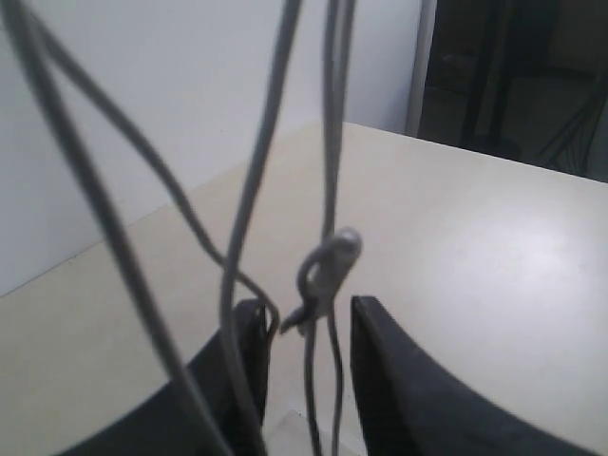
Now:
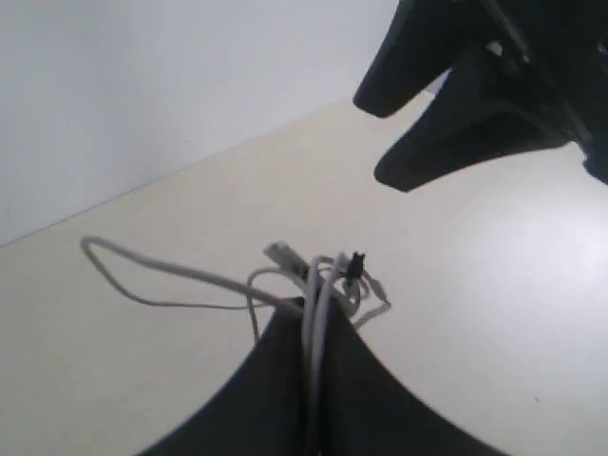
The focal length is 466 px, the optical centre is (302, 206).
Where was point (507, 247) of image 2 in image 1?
[454, 266]
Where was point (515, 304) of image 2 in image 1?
[468, 322]
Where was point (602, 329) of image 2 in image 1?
[553, 334]
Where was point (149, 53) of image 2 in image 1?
[74, 118]
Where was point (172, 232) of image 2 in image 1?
[115, 298]
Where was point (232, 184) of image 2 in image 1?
[176, 239]
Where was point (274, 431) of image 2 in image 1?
on the gripper
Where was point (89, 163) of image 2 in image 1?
[18, 238]
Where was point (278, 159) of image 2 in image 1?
[222, 207]
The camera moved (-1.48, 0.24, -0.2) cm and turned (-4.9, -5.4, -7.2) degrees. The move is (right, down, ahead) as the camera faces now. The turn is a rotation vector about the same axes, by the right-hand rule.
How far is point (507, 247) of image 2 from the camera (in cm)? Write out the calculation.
In image 1: (454, 266)
Lens distortion: small
Without the rotation = (454, 266) rotated by (4.9, 5.4, 7.2) degrees = (496, 249)
Parallax in x = 496 - 507 = -11 px
Pixels from centre = 496 - 302 = 194 px
Depth = (focal length * move right - pixels from centre * move ahead) / parallax = (466 * (-1.48) - 194 * (-0.2)) / (-11) = (-689.68 - (-38.8)) / (-11) = -650.88 / (-11) = 59.2 cm
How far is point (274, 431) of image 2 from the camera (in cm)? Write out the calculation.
In image 1: it moves with the camera, so can't triangulate
Estimated depth ~ 6.4 cm
